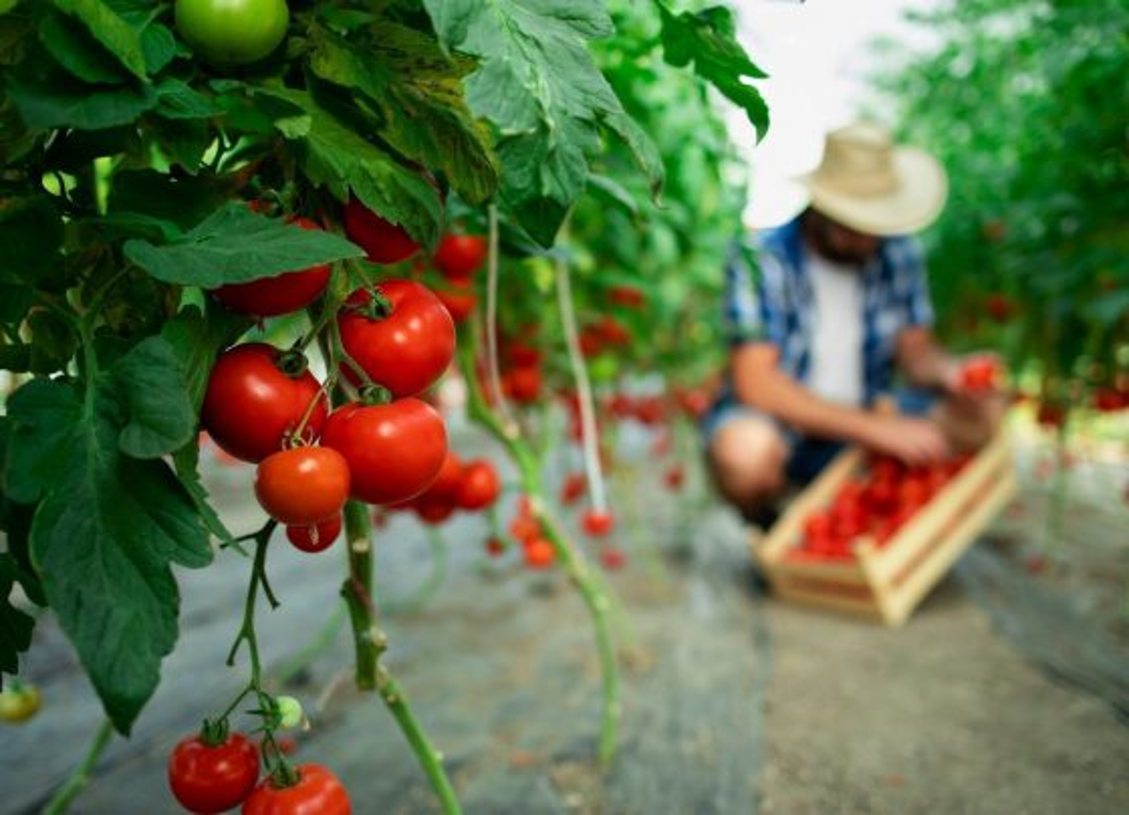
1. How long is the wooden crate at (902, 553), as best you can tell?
1.6 feet.
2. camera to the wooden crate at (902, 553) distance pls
6.4 feet.
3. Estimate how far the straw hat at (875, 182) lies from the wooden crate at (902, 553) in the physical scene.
2.8 feet.
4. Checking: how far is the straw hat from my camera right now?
7.8 feet.
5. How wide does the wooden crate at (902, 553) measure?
1.0 feet.
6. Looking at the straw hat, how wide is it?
0.9 feet.
